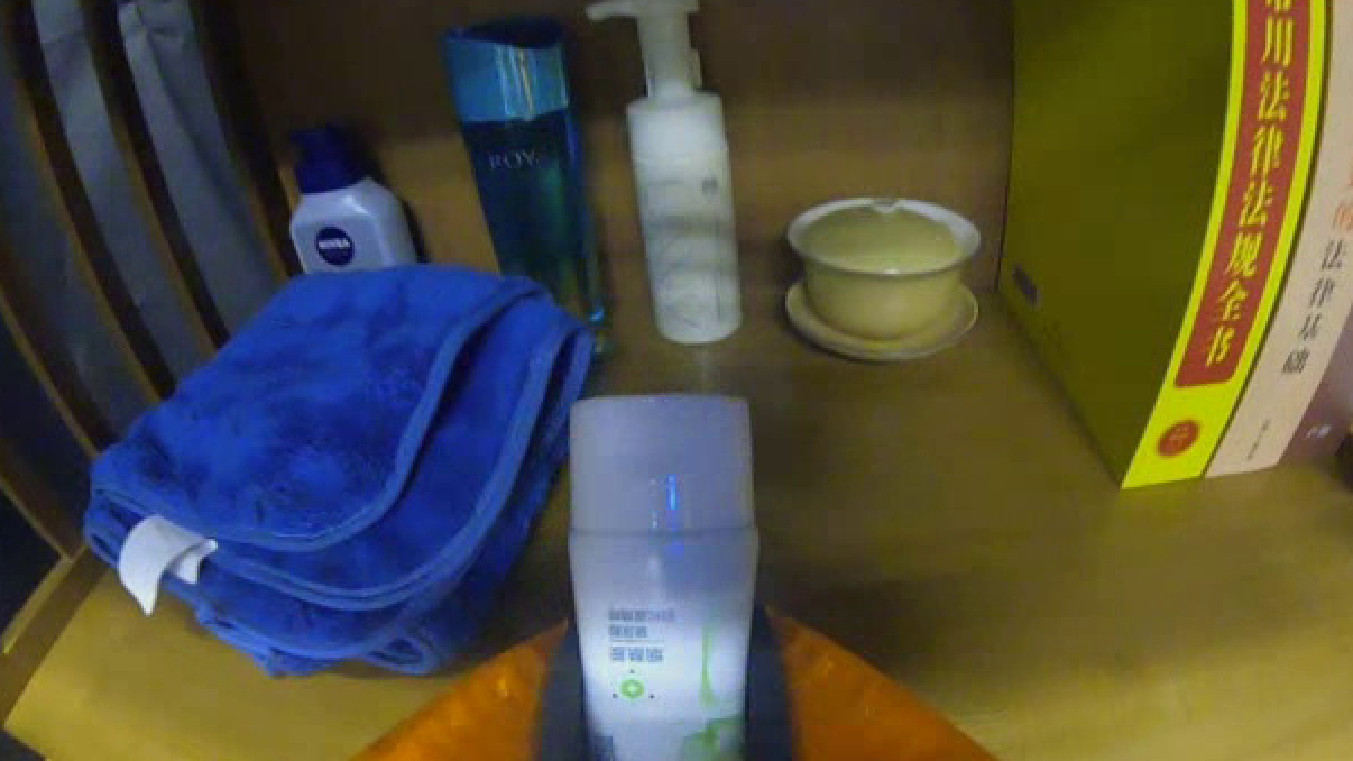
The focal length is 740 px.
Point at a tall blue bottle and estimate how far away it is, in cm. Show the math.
Location: (526, 167)
Endpoints: (476, 184), (582, 167)
Apparent size = √((582 - 476)² + (184 - 167)²) = 107 px
Real size ≈ 4.7 cm
Distance from the camera = focal length × real size / apparent size = 740 × 4.7 / 107 = 32.5 cm
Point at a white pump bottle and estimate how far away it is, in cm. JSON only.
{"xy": [680, 180], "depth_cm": 31.2}
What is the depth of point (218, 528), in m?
0.19
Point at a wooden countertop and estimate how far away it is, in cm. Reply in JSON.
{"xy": [1006, 560], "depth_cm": 21.8}
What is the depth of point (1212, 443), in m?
0.22
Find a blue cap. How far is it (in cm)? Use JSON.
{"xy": [333, 156], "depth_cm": 33.1}
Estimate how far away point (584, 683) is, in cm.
11.6
